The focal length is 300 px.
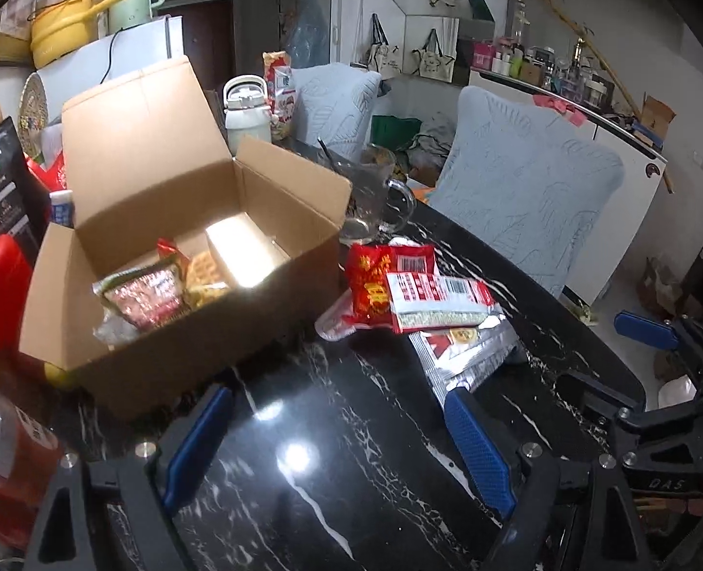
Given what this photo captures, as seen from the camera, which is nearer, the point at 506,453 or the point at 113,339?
the point at 506,453

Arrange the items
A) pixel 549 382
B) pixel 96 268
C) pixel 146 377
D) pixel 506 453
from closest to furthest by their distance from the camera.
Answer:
pixel 506 453
pixel 146 377
pixel 549 382
pixel 96 268

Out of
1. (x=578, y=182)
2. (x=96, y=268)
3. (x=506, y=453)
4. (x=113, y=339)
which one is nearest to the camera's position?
(x=506, y=453)

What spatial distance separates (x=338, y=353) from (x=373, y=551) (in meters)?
0.165

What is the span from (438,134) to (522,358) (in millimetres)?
2012

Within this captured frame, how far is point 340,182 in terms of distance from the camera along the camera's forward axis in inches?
9.27

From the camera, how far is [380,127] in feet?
6.717

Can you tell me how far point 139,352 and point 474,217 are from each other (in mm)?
704

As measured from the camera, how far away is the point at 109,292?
18.8 centimetres

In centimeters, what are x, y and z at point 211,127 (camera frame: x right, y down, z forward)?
(-19.1, -22.5, 34.3)

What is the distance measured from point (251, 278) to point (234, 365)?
0.078 meters

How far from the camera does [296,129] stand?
0.758 metres

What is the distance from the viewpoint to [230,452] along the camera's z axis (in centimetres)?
18.1

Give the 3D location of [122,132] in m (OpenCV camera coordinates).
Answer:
(-0.307, -0.219, 0.278)

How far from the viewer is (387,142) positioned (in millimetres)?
2096

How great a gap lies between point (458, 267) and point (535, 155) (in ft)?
1.496

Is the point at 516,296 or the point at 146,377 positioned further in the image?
the point at 516,296

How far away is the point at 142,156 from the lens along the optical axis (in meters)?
0.292

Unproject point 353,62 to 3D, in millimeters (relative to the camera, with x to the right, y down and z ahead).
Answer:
(34, -1509, 1602)

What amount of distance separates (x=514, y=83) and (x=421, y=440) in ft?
5.737

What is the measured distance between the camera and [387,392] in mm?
228

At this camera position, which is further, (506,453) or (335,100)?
(335,100)

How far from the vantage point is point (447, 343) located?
0.218 metres
